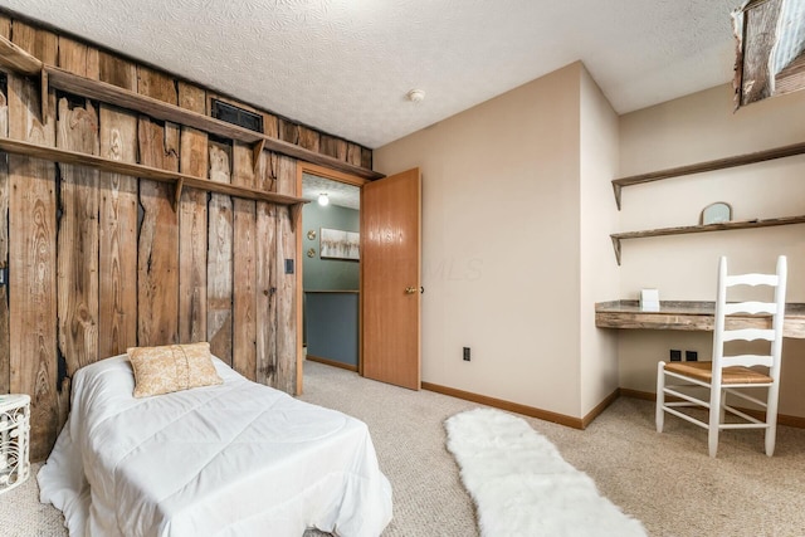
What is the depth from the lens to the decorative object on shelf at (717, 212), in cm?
267.6
